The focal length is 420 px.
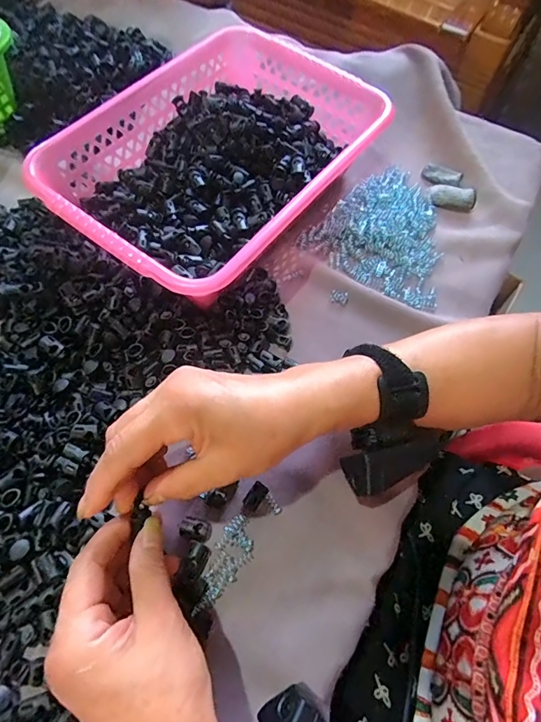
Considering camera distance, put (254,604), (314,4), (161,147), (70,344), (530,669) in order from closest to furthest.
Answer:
(530,669)
(254,604)
(70,344)
(161,147)
(314,4)

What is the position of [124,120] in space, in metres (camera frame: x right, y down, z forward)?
(-0.141, -0.233, 0.406)

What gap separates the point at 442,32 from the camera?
1.028 meters

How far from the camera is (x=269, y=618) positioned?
284 mm

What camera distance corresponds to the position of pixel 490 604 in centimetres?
27.3

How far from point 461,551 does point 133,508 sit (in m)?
0.279

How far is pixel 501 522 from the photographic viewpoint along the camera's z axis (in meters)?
0.330

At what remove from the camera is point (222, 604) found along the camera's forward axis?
285 millimetres

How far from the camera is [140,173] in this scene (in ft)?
1.361

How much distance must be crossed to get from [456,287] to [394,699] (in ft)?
1.202

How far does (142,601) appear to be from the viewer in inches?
8.94

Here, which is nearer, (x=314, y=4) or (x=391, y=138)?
(x=391, y=138)

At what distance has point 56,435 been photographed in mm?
313

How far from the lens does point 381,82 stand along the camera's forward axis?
1.713 ft

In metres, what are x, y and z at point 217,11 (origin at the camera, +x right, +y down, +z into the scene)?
(-0.076, -0.493, 0.591)

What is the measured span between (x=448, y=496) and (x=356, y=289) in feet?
0.726

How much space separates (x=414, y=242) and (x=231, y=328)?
21.3 centimetres

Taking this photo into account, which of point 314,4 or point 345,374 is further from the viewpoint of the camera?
point 314,4

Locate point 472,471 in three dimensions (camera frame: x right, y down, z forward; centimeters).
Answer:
(20.6, 11.3, 42.8)

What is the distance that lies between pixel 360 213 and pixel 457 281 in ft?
0.392

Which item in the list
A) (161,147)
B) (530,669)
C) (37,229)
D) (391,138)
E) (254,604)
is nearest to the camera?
(530,669)

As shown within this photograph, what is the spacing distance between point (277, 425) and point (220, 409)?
1.35 inches

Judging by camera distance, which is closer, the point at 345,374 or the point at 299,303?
the point at 345,374
